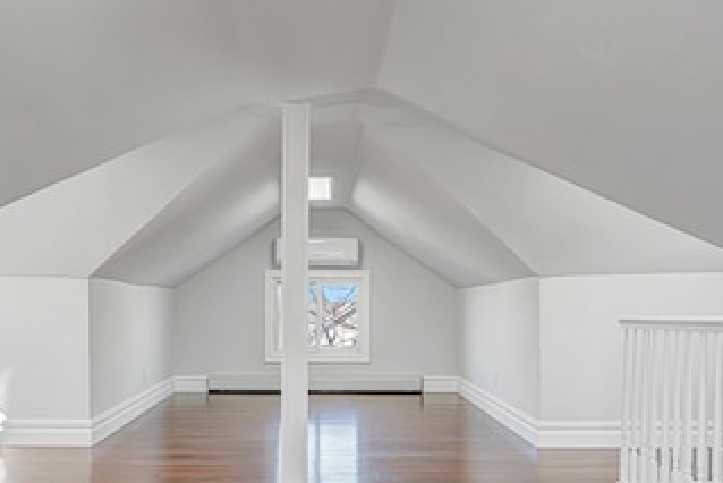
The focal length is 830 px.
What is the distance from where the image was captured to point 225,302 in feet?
33.4

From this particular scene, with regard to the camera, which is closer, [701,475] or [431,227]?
[701,475]

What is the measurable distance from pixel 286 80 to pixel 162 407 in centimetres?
522

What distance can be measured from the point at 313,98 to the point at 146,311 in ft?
14.1

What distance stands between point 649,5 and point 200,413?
21.7ft

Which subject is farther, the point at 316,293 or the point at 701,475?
the point at 316,293

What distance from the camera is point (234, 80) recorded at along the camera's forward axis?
4.21 metres

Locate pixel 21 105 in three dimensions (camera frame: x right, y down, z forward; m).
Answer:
(-1.22, -0.48, 2.99)

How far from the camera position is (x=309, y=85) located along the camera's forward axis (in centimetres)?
454

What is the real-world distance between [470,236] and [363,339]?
372cm

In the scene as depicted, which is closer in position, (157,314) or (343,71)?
(343,71)

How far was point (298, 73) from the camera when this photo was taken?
14.2 feet

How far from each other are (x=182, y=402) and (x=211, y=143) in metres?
4.47

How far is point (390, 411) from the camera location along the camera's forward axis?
8.28 metres

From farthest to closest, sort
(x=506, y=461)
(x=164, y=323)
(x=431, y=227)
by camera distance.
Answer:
(x=164, y=323), (x=431, y=227), (x=506, y=461)

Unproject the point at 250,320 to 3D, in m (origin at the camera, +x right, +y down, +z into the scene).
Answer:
(-1.37, 0.99, 10.16)

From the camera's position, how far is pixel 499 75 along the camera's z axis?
3.38 meters

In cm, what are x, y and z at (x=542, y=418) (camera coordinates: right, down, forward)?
(135, 133, 620)

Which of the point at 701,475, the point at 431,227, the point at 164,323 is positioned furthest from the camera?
the point at 164,323

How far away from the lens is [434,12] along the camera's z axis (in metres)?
3.32

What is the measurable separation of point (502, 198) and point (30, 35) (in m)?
3.73

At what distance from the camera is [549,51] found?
9.63 ft

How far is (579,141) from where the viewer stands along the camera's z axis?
3461 millimetres
